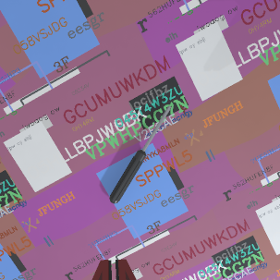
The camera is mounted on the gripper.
The gap between the jaw tips and the screwdriver is about 18.6 centimeters.
